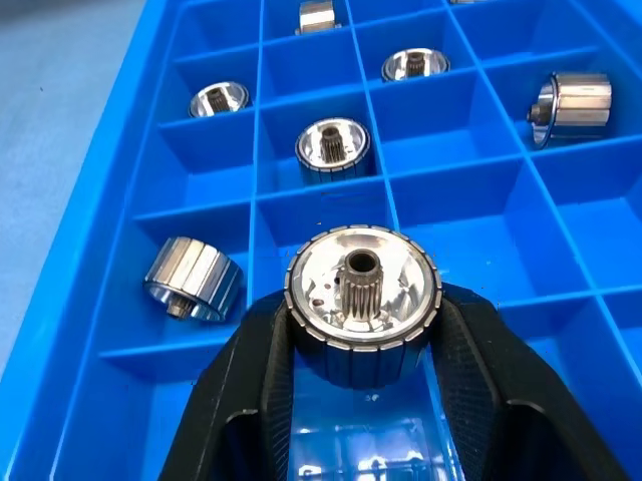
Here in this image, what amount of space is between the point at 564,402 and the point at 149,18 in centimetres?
24.2

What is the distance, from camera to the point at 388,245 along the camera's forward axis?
101 millimetres

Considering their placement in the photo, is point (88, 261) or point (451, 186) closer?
point (88, 261)

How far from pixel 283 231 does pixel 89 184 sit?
7.2 cm

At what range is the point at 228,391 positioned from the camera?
0.07 m

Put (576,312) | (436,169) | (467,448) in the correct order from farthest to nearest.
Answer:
(436,169)
(576,312)
(467,448)

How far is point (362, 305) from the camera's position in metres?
0.09

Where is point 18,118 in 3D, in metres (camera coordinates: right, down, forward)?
(-0.219, -0.091, 0.282)

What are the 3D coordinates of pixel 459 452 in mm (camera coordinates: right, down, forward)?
(28, 42, 78)

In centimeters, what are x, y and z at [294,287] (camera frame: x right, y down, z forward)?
(-0.6, 1.0, 9.5)

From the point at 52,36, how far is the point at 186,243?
32.9 centimetres

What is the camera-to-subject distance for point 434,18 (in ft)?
0.66

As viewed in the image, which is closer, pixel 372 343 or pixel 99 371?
pixel 372 343

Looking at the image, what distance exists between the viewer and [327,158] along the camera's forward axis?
0.17 m

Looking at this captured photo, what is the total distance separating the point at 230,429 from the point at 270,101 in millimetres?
180

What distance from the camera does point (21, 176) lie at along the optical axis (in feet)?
0.81

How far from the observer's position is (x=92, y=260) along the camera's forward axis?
12.2 cm

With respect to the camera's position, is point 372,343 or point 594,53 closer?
point 372,343

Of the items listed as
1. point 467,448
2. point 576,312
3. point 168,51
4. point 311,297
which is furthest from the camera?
point 168,51

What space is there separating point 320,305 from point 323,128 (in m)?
0.11

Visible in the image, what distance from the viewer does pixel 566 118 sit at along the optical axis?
0.16m

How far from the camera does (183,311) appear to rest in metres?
0.15

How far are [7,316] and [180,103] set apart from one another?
134 mm
